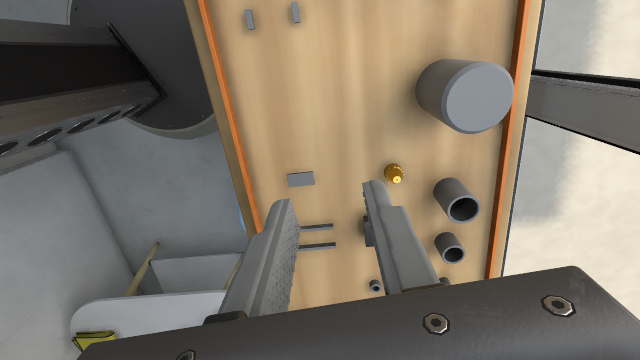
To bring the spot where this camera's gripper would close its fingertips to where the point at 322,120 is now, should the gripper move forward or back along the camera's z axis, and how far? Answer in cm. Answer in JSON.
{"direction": "forward", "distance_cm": 15.6}

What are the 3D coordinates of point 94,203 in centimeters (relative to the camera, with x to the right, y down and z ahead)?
(-101.7, 10.6, 132.3)

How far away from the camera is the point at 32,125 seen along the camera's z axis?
1.638ft

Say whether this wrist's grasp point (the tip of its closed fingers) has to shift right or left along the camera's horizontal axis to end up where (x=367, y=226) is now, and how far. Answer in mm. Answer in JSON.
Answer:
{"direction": "right", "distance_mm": 48}

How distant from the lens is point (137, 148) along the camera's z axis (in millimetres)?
1228

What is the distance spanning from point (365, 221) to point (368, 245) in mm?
35

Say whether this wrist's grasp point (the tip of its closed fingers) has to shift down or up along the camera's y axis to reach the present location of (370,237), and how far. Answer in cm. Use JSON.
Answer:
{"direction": "down", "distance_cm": 5.3}

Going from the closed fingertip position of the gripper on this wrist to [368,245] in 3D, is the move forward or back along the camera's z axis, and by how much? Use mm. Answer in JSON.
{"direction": "forward", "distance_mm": 195}

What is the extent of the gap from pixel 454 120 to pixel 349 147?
11.7 centimetres

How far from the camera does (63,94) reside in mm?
580

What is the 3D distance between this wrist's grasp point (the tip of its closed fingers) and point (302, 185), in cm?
18.5

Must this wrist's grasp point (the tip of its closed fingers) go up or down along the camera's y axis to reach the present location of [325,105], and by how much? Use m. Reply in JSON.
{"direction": "up", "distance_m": 0.090}

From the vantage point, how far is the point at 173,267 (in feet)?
4.325

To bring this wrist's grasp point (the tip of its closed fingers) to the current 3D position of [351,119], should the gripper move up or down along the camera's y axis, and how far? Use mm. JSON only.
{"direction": "up", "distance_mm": 77}

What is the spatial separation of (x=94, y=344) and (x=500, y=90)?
10.23 inches

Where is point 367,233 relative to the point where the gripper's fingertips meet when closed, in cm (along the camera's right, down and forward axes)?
(4.9, 4.7, 18.4)

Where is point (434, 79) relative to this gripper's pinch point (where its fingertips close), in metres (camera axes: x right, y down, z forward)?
(0.091, -0.098, 0.094)

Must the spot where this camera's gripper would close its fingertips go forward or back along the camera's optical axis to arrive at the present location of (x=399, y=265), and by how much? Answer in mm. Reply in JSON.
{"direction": "back", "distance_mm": 66}

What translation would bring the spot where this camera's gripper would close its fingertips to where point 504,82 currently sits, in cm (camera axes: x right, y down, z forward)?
(12.9, -8.5, 6.2)

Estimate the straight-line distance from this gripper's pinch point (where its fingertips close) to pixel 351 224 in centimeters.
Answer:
21.3
